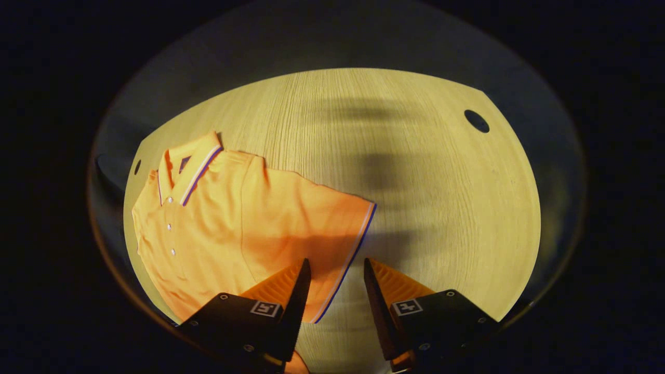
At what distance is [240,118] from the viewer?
185 millimetres

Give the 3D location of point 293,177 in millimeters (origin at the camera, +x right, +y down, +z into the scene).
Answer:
(-38, -14, 154)

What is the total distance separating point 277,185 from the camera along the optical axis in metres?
0.153

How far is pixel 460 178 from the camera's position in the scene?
143 millimetres

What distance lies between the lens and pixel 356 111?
171mm

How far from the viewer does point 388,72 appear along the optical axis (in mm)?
191

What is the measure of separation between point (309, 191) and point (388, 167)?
3.09 inches

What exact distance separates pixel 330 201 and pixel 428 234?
0.099m

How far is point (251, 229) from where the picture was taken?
139mm

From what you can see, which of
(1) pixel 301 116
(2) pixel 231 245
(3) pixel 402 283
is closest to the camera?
(3) pixel 402 283

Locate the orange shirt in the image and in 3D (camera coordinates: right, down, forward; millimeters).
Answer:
[233, 218], at (-96, 30, 138)

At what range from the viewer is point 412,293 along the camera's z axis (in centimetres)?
7.5

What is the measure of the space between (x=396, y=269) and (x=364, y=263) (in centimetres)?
3.1

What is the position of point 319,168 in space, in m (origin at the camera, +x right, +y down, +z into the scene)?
(-0.013, -0.024, 0.156)

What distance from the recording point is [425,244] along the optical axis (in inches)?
5.11

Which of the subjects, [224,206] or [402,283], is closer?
[402,283]

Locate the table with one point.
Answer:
[415,182]

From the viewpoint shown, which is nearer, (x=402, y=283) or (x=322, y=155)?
(x=402, y=283)

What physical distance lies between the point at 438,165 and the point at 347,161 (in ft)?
0.319
